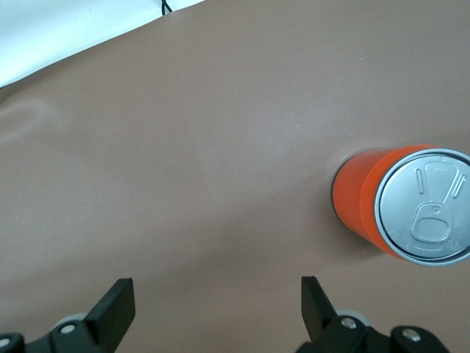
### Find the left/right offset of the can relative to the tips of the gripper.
Right by 0.246 m.

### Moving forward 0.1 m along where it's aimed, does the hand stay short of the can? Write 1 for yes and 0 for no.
1

